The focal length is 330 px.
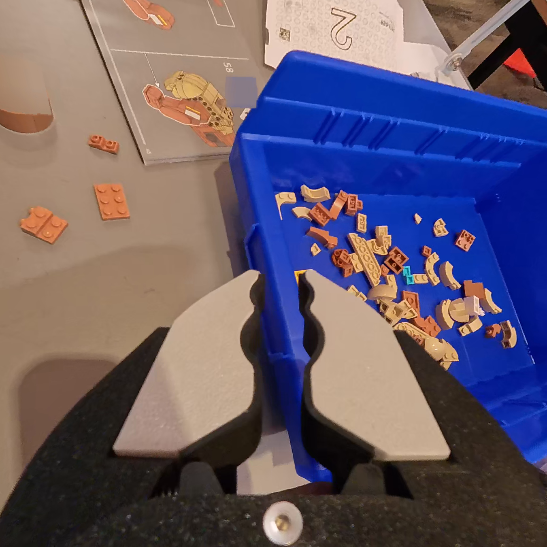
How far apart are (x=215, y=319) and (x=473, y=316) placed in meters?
0.277

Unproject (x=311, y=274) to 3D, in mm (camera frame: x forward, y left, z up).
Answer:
(121, -14, -1)

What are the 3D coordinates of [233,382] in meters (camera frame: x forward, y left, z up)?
(0.076, 0.009, -0.027)

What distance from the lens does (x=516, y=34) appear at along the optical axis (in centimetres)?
134.8

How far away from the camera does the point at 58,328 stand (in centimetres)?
17.9

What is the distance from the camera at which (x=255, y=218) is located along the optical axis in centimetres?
19.5

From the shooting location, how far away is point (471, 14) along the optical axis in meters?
2.766

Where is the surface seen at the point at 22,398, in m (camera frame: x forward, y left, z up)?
(0.161, 0.125, -0.063)

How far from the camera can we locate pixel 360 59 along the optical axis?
0.373 meters

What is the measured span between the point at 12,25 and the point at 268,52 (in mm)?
194

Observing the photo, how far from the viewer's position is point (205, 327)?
0.094m

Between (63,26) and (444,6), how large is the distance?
3.327m

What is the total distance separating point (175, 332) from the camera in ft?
0.304

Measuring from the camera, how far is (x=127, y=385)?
0.075m

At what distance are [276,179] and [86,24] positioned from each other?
0.181m

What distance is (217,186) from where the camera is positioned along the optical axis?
0.824ft

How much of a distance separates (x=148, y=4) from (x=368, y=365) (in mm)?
338
